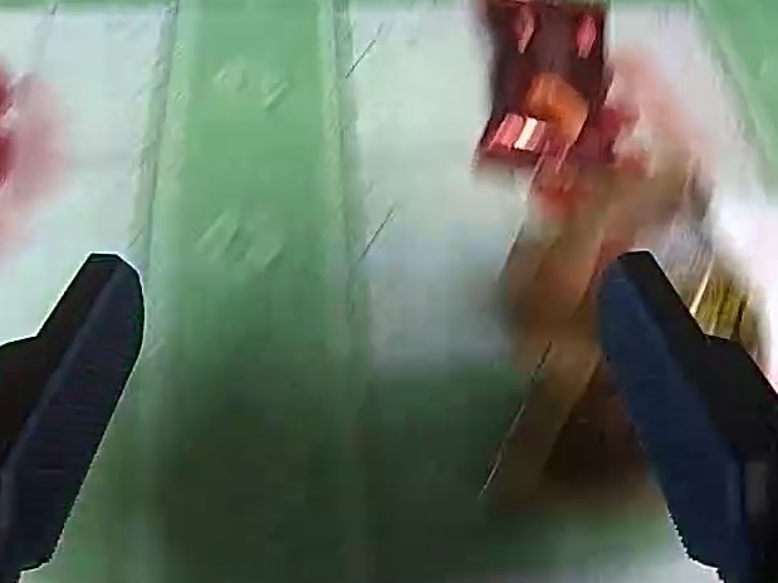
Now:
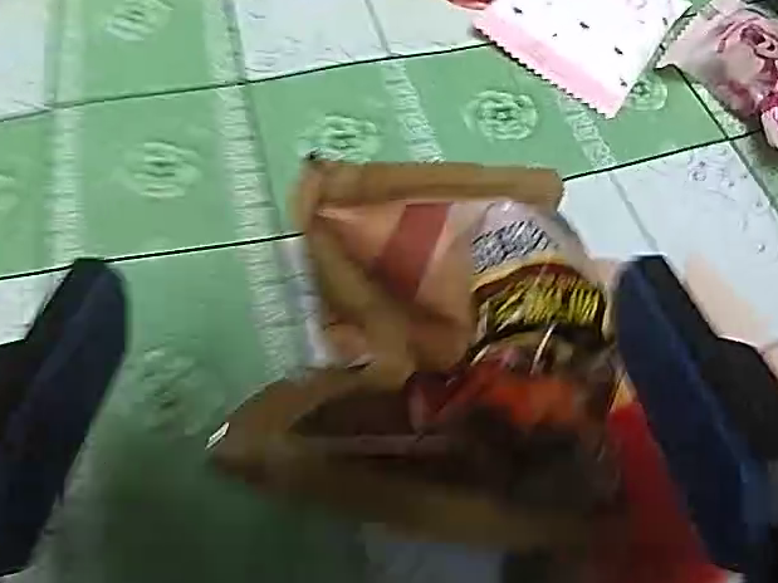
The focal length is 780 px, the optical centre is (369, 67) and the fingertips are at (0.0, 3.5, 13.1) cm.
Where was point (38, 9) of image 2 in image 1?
[122, 200]
